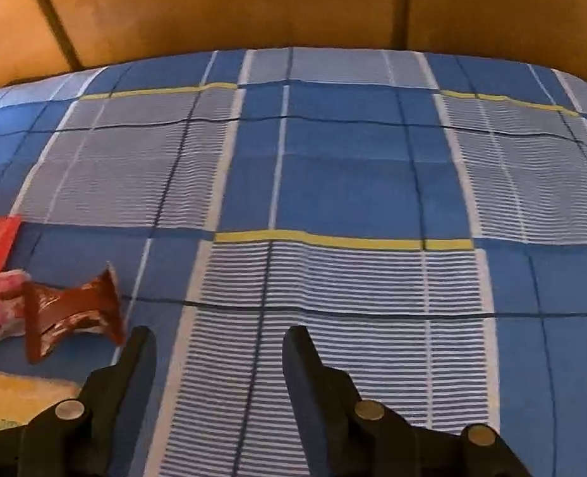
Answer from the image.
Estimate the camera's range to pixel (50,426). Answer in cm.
5.9 centimetres
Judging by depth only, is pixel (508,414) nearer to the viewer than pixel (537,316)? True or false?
True
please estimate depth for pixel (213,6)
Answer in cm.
34.9 centimetres
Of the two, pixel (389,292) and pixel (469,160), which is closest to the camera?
Pixel (389,292)
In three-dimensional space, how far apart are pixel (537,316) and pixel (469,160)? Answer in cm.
12.6 centimetres
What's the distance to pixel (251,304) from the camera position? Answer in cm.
21.5 centimetres
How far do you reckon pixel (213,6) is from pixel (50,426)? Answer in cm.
40.5 centimetres
